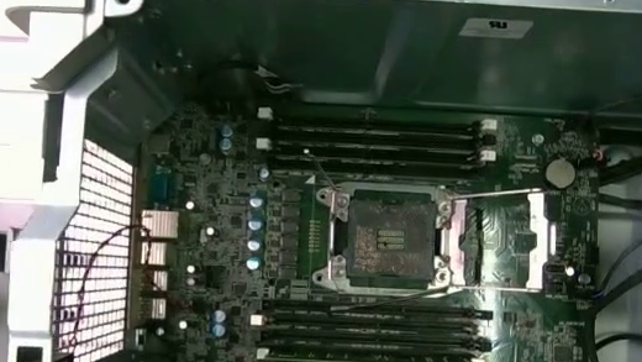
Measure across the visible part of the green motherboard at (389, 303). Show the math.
True size ≈ 28.4 cm
Opposite edges: (166, 295), (583, 310)
Size in the image = √((583 − 166)² + (310 − 295)²) = 417 px
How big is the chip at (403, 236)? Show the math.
True size ≈ 5.8 cm
Opposite edges: (349, 235), (434, 238)
Size in the image = √((434 − 349)² + (238 − 235)²) = 85 px
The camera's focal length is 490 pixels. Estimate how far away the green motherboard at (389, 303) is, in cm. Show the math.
Distance = focal length × true size / size in the image = 490 × 28.4 / 417 = 33.4 cm
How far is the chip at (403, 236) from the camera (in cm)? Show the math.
Distance = focal length × true size / size in the image = 490 × 5.8 / 85 = 33.4 cm
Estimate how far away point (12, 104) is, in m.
0.356
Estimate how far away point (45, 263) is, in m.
0.181
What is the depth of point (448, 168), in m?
0.333
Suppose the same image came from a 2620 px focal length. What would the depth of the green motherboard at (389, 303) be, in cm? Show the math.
Distance = focal length × true size / size in the image = 2620 × 28.4 / 417 = 178.4 cm
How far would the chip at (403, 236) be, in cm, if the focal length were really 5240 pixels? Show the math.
Distance = focal length × true size / size in the image = 5240 × 5.8 / 85 = 357.6 cm
